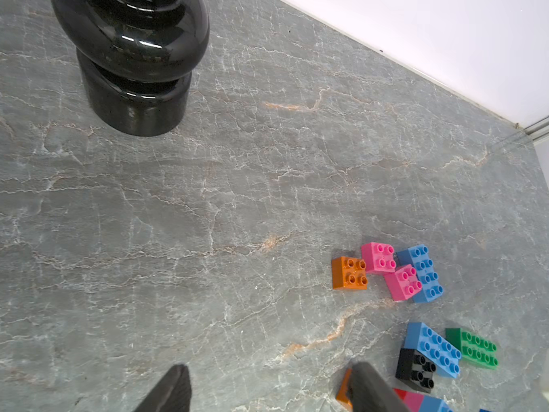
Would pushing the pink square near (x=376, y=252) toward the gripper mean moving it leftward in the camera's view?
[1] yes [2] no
[1] yes
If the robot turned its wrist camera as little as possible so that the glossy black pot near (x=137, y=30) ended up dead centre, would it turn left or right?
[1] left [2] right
[1] left
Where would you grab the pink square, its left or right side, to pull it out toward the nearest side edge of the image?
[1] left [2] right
[2] right
